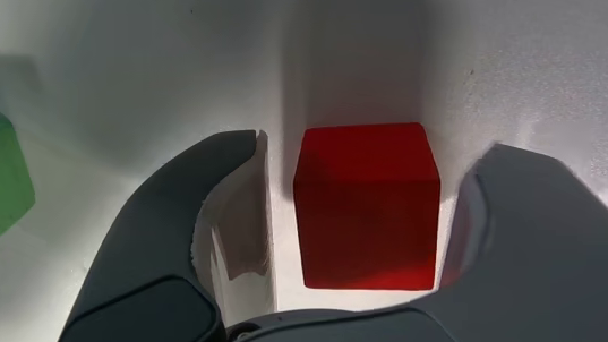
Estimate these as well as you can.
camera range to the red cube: 119 mm
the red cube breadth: 38 mm
